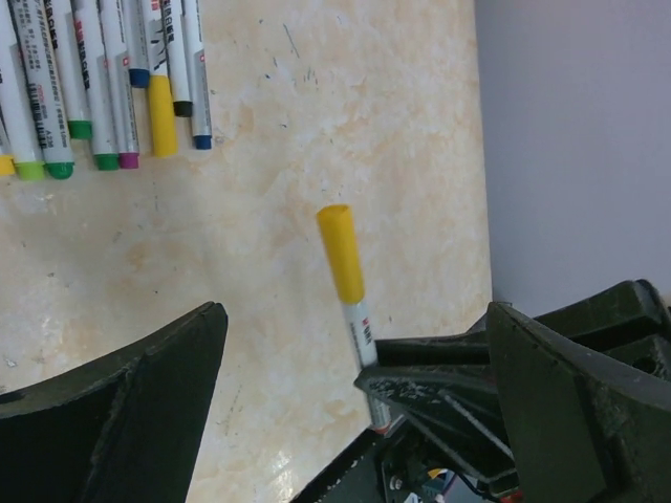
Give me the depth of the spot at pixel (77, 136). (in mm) 211 mm
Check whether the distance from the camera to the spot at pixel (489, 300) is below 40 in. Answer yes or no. yes
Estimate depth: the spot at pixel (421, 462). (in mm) 483 mm
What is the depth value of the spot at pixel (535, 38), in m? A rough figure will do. 0.61 m
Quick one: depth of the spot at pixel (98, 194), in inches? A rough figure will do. 9 in
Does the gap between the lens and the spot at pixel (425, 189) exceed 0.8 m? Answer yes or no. no
